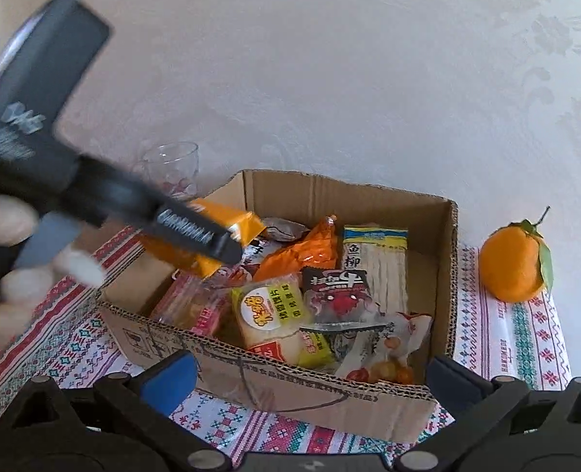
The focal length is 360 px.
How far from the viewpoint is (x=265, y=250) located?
36.0 centimetres

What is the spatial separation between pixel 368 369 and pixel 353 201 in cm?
20.8

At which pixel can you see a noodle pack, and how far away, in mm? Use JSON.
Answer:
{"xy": [376, 264], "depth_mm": 331}

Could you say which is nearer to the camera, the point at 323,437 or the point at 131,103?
the point at 323,437

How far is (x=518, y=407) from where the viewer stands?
0.067 metres

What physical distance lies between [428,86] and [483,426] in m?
0.369

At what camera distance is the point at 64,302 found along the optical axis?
0.342m

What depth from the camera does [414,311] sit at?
0.299m

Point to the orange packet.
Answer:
(226,220)

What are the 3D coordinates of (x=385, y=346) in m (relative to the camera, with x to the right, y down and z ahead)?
(0.068, 0.078, 0.242)

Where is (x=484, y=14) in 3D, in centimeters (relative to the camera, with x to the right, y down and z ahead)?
(19.5, -23.8, 28.3)

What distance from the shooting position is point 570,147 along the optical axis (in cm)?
30.8

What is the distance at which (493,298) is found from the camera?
33.8cm

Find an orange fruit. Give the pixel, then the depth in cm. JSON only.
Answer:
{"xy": [514, 262], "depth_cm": 30.7}

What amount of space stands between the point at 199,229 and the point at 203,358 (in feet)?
0.336

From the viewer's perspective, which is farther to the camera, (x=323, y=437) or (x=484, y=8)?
(x=484, y=8)

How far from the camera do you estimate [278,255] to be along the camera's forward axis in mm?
344

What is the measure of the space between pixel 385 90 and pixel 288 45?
12.3cm

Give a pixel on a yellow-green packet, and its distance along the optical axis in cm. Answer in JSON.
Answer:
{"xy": [272, 312], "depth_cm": 26.8}

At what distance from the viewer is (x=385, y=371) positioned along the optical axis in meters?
0.232

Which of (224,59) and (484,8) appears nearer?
(484,8)
